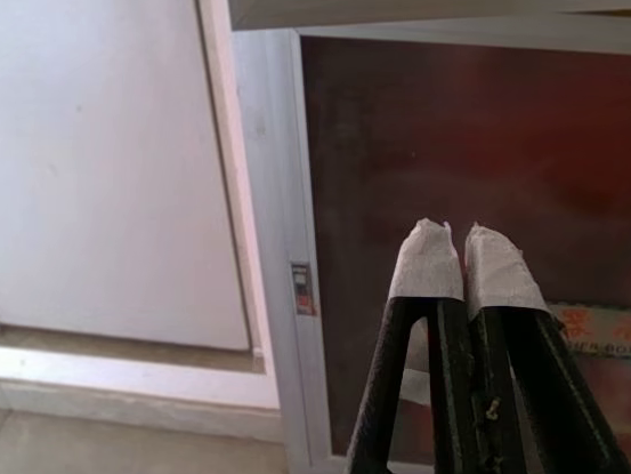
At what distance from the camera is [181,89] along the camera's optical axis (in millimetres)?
1068

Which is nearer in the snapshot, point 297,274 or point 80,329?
point 297,274

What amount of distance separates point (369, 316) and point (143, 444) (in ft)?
2.324

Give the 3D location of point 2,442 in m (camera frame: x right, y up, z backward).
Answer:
(-0.606, -0.402, -1.483)

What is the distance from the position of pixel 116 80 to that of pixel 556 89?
2.094 ft

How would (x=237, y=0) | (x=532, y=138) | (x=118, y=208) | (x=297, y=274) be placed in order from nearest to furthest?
(x=237, y=0) → (x=532, y=138) → (x=297, y=274) → (x=118, y=208)

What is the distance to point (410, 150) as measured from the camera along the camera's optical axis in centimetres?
78.9

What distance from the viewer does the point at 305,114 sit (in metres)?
0.794

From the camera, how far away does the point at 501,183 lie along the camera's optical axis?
30.90 inches

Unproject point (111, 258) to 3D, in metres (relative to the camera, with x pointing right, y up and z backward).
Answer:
(-0.343, -0.039, -1.294)

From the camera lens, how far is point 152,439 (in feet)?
4.807

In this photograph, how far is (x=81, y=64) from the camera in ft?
3.548

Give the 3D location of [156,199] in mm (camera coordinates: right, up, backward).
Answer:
(-246, 57, -1196)

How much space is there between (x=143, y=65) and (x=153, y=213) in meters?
0.252

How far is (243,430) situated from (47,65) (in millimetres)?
737

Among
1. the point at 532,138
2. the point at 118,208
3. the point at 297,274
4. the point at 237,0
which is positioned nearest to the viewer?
the point at 237,0

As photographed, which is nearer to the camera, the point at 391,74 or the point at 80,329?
the point at 391,74

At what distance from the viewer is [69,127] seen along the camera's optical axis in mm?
1148

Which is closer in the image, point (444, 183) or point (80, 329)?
point (444, 183)

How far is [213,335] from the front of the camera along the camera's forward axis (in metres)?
1.359

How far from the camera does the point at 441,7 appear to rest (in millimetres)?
559

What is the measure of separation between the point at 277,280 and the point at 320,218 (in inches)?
4.61

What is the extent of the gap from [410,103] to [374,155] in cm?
7.5
